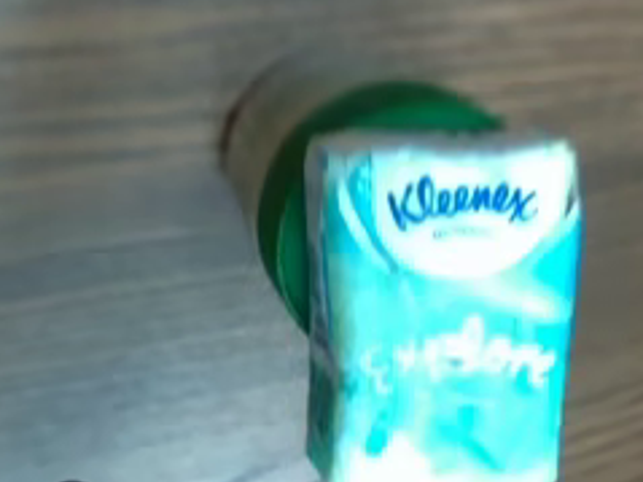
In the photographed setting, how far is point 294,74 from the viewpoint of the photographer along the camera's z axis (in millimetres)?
249

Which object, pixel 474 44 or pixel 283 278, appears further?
pixel 474 44

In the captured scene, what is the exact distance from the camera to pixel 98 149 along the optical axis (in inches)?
10.10

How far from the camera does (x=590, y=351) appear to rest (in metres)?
0.323

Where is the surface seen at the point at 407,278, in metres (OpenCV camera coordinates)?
(0.016, 0.007, 0.169)

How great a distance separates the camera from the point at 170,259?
27.3cm

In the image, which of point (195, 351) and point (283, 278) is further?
point (195, 351)

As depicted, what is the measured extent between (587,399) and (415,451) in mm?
169

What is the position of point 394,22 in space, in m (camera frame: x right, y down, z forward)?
(0.022, -0.066, 0.265)

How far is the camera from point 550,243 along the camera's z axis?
0.569 feet

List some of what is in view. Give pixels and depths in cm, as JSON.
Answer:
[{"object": "pack", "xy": [447, 319], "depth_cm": 17.3}]

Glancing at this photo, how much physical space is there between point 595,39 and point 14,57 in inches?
7.07

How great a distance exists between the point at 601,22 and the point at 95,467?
220mm

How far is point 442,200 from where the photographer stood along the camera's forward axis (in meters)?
0.167

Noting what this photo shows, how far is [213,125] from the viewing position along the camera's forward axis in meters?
0.263

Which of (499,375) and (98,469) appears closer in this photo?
(499,375)

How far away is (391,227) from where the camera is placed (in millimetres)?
166

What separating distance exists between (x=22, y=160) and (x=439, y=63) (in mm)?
130
